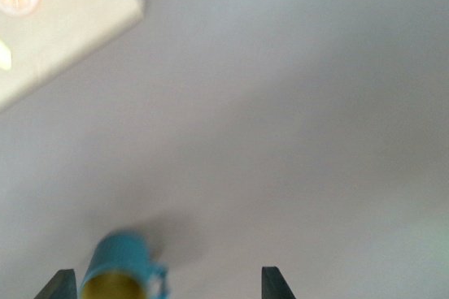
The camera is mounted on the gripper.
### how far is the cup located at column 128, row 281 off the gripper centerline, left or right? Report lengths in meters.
For the cup located at column 128, row 281: 0.071 m left.

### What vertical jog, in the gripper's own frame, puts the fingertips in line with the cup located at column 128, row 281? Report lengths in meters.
The gripper should go 0.135 m down.

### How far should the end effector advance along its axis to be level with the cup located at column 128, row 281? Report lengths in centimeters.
24.7 cm in the pointing direction.

